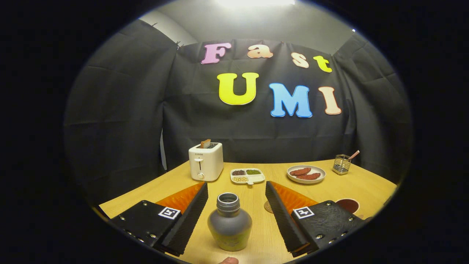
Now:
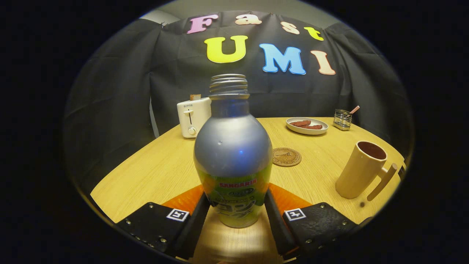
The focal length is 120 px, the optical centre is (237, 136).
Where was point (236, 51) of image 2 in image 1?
[247, 91]
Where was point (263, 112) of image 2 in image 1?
[268, 158]
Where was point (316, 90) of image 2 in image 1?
[320, 131]
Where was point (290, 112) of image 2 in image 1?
[294, 157]
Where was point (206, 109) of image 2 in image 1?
[216, 158]
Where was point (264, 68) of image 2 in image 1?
[272, 112]
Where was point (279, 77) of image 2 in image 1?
[286, 122]
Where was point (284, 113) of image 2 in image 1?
[288, 158]
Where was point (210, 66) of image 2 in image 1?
[221, 107]
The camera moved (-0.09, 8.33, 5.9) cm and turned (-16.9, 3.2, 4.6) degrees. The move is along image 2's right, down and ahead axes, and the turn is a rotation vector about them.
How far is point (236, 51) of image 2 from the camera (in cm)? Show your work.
Match in image 1: (247, 91)
Lens distortion: too large to triangulate
Estimated depth ≈ 61.8 cm
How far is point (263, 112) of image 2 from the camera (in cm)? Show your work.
Match in image 1: (268, 158)
Lens distortion: small
With the camera's turn undone = (268, 158) rotated by (16.9, -3.2, -4.6) degrees = (261, 120)
Shift in y = 120 - 112 = 8 px, too small to triangulate
Estimated depth ≈ 75.5 cm
